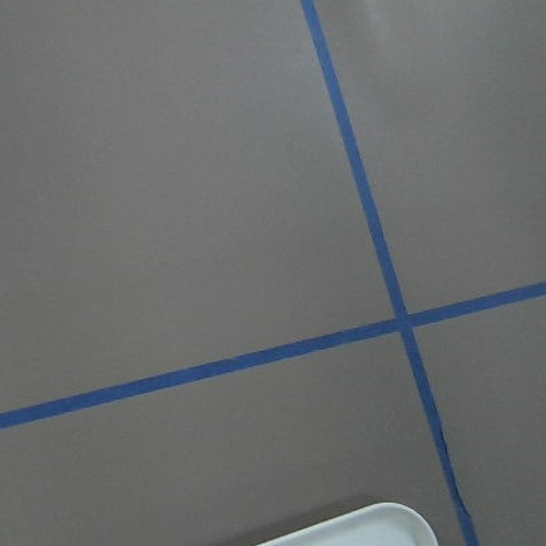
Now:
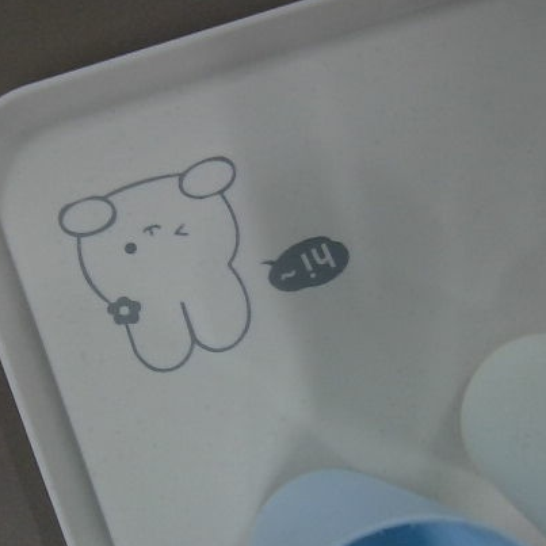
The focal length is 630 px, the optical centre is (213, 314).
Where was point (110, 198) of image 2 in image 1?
out of view
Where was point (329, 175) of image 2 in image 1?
out of view
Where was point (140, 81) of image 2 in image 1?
out of view
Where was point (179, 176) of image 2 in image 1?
out of view
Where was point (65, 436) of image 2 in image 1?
out of view
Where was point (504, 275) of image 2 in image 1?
out of view
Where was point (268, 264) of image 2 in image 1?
out of view
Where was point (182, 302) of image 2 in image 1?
out of view
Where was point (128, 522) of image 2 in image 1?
out of view
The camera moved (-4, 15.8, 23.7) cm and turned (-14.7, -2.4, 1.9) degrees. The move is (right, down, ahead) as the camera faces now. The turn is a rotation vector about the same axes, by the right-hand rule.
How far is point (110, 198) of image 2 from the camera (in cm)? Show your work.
In image 1: out of view, so can't triangulate
Depth ≈ 20.7 cm
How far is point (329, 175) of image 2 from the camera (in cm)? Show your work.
In image 1: out of view, so can't triangulate
Depth ≈ 21.3 cm
